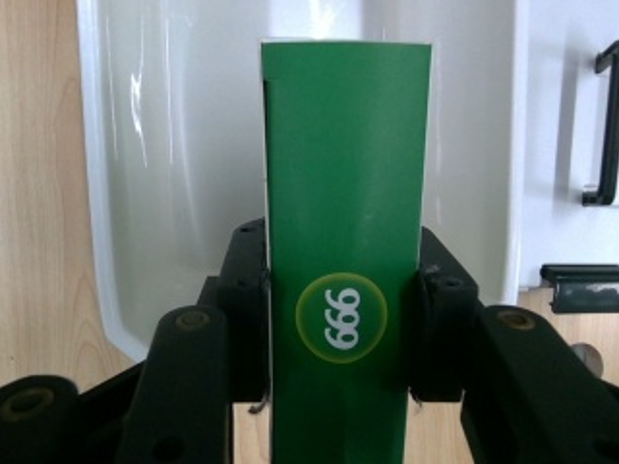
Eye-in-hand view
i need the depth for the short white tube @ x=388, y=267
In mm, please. The camera can't see the short white tube from here.
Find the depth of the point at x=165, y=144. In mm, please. Approximately 272 mm.
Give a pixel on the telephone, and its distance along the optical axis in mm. I can't spot any telephone.
